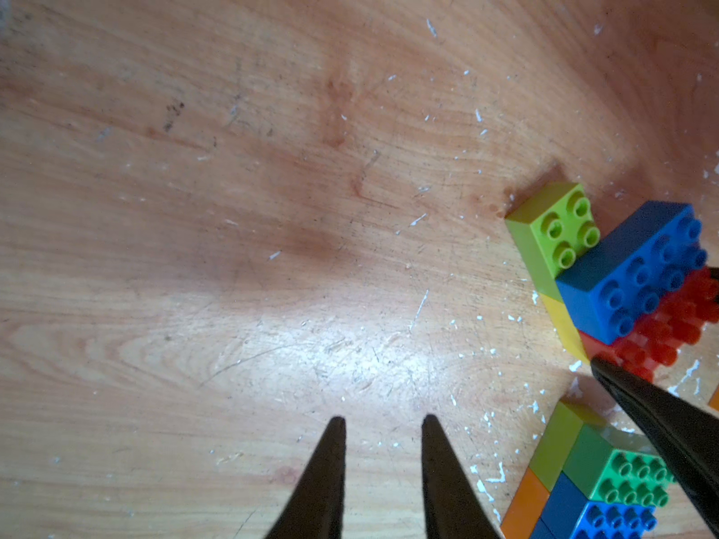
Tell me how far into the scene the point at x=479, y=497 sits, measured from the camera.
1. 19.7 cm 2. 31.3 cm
1.
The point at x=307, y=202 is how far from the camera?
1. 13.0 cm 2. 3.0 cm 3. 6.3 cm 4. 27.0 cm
1.
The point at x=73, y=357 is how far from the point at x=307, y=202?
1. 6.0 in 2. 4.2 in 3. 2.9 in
2.
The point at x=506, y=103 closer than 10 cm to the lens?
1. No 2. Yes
1.
